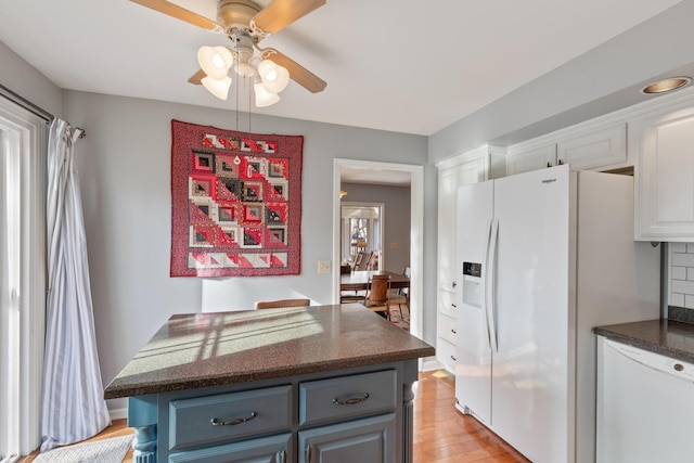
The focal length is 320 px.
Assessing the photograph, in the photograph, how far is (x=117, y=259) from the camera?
245 centimetres

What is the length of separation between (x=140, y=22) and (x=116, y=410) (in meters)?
2.65

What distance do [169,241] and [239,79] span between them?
1.35 meters

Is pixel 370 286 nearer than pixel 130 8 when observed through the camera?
No

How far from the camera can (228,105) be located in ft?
8.61

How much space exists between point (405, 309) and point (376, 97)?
458cm

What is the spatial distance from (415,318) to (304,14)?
9.27ft

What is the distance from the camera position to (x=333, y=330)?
152cm

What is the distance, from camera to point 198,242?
2617 mm

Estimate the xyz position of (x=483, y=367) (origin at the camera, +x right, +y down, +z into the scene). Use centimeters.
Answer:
(98, 97, 232)

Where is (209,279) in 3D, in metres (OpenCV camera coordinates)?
(-1.13, 0.39, 2.66)

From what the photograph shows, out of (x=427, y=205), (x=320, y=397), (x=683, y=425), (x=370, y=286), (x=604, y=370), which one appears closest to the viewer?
(x=320, y=397)

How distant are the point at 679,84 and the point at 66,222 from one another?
3.66 metres

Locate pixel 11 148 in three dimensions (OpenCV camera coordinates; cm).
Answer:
(-203, -50, 194)

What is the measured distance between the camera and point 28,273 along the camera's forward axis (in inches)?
78.5

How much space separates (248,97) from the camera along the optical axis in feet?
8.08

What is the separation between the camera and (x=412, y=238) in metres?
3.36

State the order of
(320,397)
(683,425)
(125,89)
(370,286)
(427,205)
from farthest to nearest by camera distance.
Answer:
(370,286) → (427,205) → (125,89) → (683,425) → (320,397)

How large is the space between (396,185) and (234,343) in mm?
5664

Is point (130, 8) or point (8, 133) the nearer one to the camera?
point (130, 8)

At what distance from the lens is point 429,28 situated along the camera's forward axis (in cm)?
163

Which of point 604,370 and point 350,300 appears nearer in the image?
point 604,370

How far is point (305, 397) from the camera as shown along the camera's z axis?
113cm
